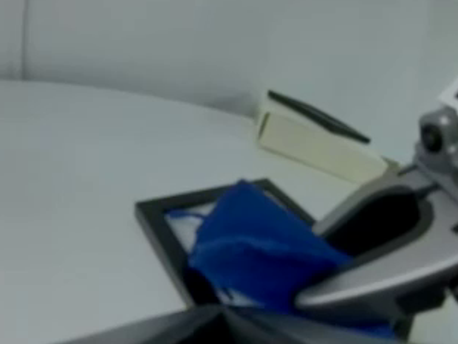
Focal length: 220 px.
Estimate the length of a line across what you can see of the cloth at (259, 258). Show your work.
Physical size ≈ 5.6 cm
Edges: (233, 295), (293, 214)
Size in the image = √((293 − 233)² + (295 − 214)²) = 101 px
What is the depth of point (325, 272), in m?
0.109
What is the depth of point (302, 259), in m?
0.106
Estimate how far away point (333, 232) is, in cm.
13.3
